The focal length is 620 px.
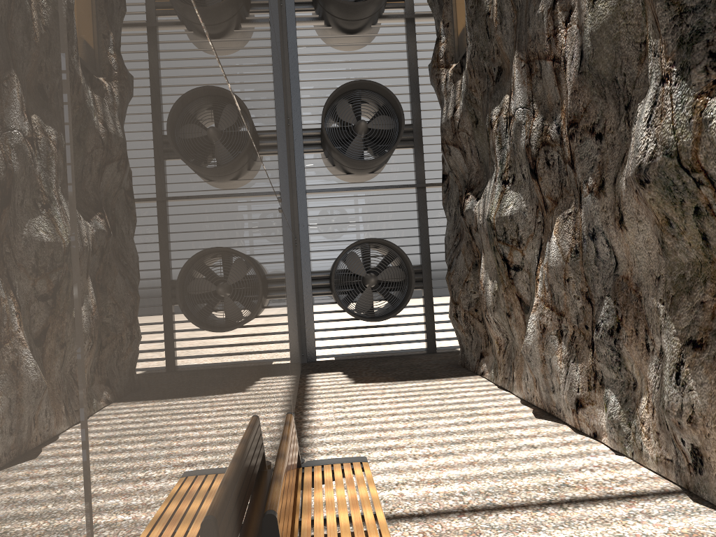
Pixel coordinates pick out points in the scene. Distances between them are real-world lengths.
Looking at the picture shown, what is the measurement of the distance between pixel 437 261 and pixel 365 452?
306 inches

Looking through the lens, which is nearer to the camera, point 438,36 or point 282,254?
point 282,254

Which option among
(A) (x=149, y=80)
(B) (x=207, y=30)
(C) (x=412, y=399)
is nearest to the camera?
(A) (x=149, y=80)

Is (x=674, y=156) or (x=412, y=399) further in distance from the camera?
(x=412, y=399)

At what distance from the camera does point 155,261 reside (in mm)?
1287

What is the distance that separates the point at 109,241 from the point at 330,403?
7.59 metres

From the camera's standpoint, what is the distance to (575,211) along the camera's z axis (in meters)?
6.06

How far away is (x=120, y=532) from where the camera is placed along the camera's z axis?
0.97 metres

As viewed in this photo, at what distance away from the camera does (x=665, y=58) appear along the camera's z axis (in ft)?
13.5

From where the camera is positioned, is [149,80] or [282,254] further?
[282,254]

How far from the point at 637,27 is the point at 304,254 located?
909 centimetres

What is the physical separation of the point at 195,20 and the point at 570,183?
4.94 m

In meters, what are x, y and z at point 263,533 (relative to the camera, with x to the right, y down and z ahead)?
(-0.34, 0.96, 2.25)

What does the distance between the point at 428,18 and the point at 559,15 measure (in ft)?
25.6

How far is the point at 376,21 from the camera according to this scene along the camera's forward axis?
1322 cm

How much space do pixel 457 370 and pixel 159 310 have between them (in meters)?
9.63

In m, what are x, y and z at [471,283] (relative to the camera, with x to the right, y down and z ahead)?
(1.85, 0.24, 10.10)

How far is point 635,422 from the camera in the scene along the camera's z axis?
5.12 meters

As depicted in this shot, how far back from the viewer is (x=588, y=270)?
19.1 feet

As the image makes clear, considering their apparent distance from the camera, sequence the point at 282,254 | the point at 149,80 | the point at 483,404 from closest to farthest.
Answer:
the point at 149,80, the point at 282,254, the point at 483,404

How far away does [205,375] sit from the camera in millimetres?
1766

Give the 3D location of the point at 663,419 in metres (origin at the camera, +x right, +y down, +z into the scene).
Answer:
(2.23, 1.10, 4.52)

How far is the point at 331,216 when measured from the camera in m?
13.3
